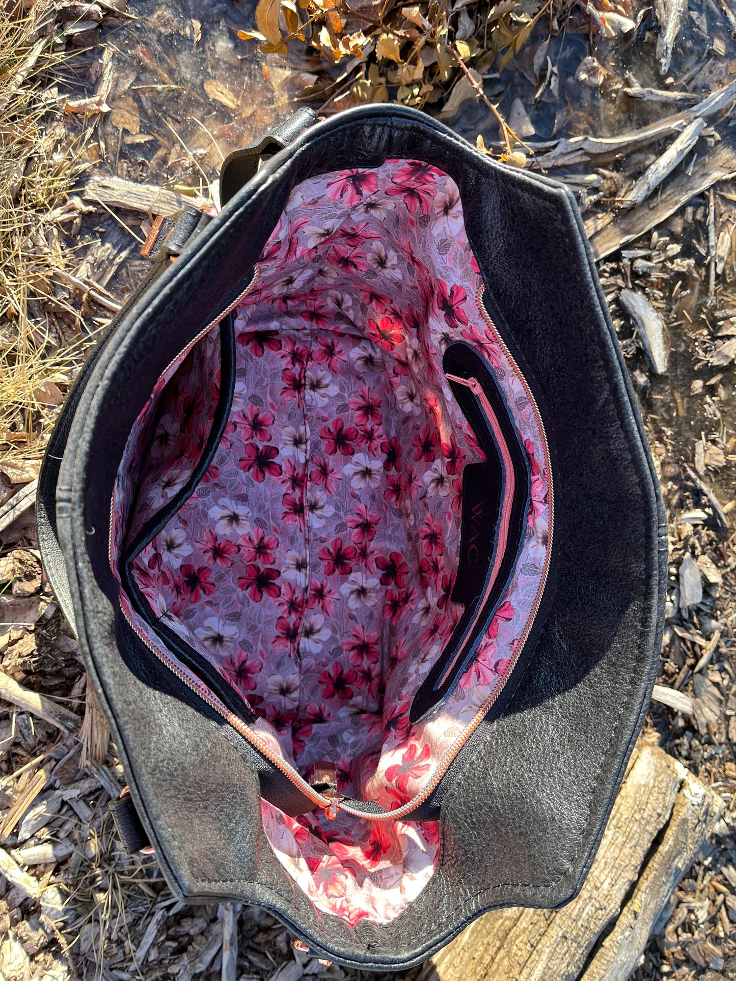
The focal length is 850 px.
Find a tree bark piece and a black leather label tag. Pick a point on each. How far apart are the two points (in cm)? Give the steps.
Tree bark piece: pixel (136, 196), depth ~ 52.8 cm
Black leather label tag: pixel (477, 529), depth ~ 43.0 cm
Gap in the image plane ~ 28.4 cm
Depth gap = 52.8 - 43.0 = 9.8 cm
Total distance = sqrt(gap in the image plane**2 + depth gap**2) = sqrt(28.4**2 + 9.8**2) = 30.0 cm
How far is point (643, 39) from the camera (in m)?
0.57
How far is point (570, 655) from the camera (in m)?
0.39
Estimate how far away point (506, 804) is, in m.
0.38
